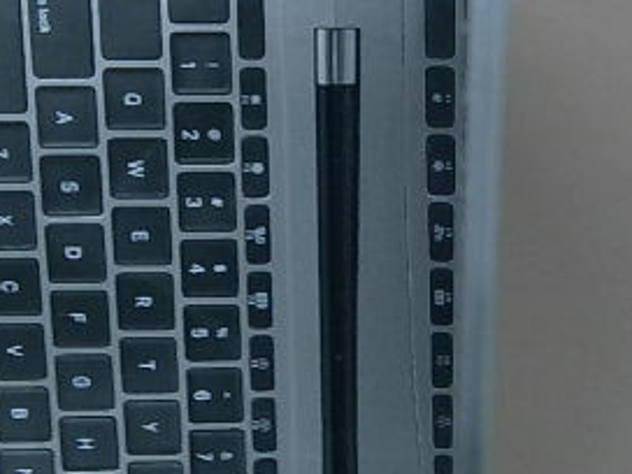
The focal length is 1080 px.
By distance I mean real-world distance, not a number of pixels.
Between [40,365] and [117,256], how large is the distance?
3.7 centimetres

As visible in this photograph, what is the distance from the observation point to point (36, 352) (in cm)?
29.1

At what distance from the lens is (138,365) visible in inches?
11.48

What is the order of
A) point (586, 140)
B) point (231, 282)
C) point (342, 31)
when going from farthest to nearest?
point (586, 140)
point (231, 282)
point (342, 31)

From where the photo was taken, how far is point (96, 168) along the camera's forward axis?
280mm

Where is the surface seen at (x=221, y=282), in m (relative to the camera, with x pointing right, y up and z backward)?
(-0.025, -0.012, -0.287)

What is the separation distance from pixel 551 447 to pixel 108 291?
14.8cm

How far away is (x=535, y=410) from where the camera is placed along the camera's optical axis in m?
0.334

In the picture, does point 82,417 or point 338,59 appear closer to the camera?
point 338,59

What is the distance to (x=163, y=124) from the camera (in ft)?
0.911

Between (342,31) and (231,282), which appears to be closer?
(342,31)

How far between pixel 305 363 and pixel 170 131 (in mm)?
71

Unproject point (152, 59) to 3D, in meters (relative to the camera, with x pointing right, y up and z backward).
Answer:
(-0.041, 0.045, -0.275)

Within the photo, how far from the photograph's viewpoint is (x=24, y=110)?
0.911ft

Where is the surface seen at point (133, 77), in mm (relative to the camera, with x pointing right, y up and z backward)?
(-46, 40, -276)

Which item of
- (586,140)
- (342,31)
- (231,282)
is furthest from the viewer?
(586,140)

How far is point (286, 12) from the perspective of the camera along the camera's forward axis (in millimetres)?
272

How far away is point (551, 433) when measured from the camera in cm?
33.6

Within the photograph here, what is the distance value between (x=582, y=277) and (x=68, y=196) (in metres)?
0.152

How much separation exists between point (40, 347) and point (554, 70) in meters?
0.163

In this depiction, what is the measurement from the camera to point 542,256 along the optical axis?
12.70 inches

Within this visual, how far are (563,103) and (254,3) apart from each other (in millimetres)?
98

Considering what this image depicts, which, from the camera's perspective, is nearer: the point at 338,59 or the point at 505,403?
the point at 338,59
